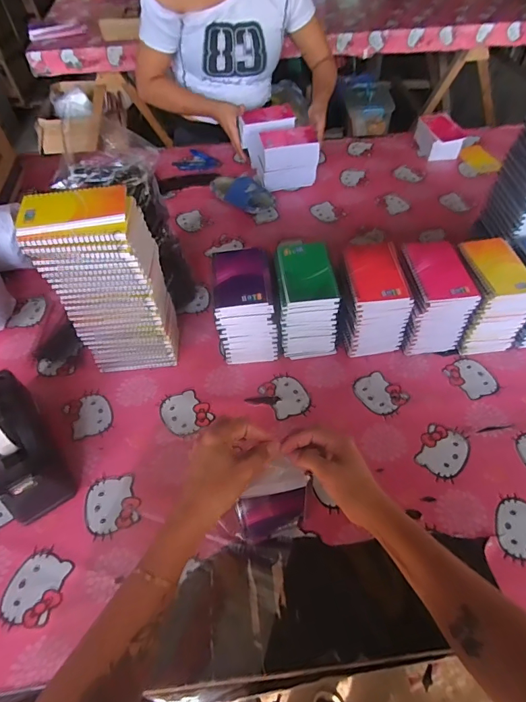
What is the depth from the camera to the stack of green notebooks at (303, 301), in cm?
72.4
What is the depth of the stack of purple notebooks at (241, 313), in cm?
70.7
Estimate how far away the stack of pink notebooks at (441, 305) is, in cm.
72.7
